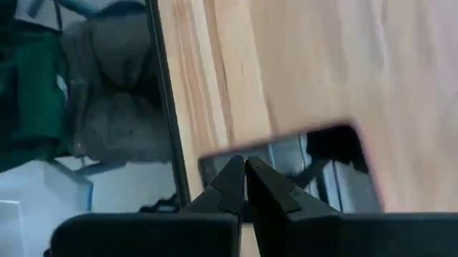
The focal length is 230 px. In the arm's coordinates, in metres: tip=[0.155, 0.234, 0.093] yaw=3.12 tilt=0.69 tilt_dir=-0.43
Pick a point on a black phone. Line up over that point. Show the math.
Black phone: pixel (323, 168)
Where the gripper would land: (316, 140)
Gap right in the image ≈ 0.005 m
Gap up in the image ≈ -0.022 m
Image right, in the arm's axes = (cos(yaw), sin(yaw)) = (cos(3.12), sin(3.12)) = (-1.000, 0.022)
Image up, in the arm's axes = (-sin(yaw), cos(yaw)) = (-0.022, -1.000)
Move = gap right × image right + gap up × image up = 0.005 × (-1.000, 0.022) + (-0.022) × (-0.022, -1.000) = (-0.005, 0.022) m
New position = tip + move = (0.155, 0.234) + (-0.005, 0.022) = (0.150, 0.256) m
Distance to move = √((-0.005)² + 0.022²) = 0.023 m
Lined up to begin with (within 0.02 m)? 0.023 ≥ 0.02, so no
